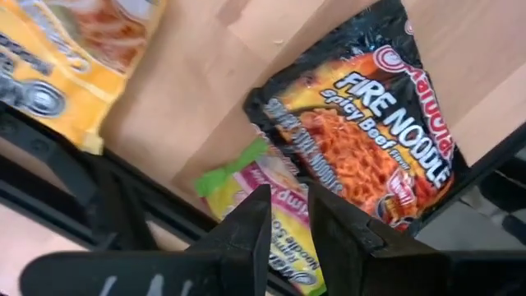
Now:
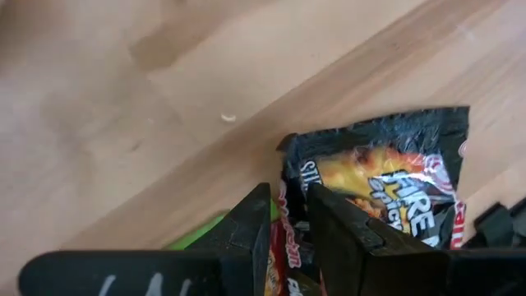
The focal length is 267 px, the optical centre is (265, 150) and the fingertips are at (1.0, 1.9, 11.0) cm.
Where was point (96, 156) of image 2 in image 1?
[211, 82]
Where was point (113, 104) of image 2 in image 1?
[214, 50]
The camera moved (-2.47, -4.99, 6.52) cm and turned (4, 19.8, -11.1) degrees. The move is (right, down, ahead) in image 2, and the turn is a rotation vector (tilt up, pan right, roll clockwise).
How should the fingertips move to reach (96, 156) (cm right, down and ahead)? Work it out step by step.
In image 1: (211, 82)
Lens distortion: small
Without the rotation = (211, 82) rotated by (-4, -19.8, 11.1) degrees = (121, 74)
Disparity in y = 74 - 156 = -82 px
Pixels from centre = 74 - 150 = -76 px
Depth = (focal length · move down - pixels from centre · move ahead) / disparity = (267 · (-4.99) - (-76) · 6.52) / (-82) = (-1332.33 - (-495.52)) / (-82) = -836.81 / (-82) = 10.2 cm
Right of the camera = (x - centre x) · depth / focal length = (96 - 265) · 10.2 / 267 = -6.5 cm
Down from the camera = (y - centre y) · depth / focal length = (156 - 150) · 10.2 / 267 = 0.2 cm
Offset = (right, down, depth) - fingertips = (-6.5, 0.2, 10.2) - (1.0, 1.9, 11.0) = (-7.5, -1.7, -0.8) cm
If I closed now, would that point be between the fingertips? no
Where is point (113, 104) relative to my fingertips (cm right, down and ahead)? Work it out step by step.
In image 1: (214, 50)
Lens distortion: small
Without the rotation = (214, 50) rotated by (-4, -19.8, 11.1) degrees = (133, 42)
Disparity in y = 42 - 104 = -62 px
Pixels from centre = 42 - 150 = -108 px
Depth = (focal length · move down - pixels from centre · move ahead) / disparity = (267 · (-4.99) - (-108) · 6.52) / (-62) = (-1332.33 - (-704.16)) / (-62) = -628.17 / (-62) = 10.1 cm
Right of the camera = (x - centre x) · depth / focal length = (113 - 265) · 10.1 / 267 = -5.7 cm
Down from the camera = (y - centre y) · depth / focal length = (104 - 150) · 10.1 / 267 = -1.7 cm
Offset = (right, down, depth) - fingertips = (-5.7, -1.7, 10.1) - (1.0, 1.9, 11.0) = (-6.7, -3.6, -0.9) cm
If I closed now, would that point be between the fingertips? no
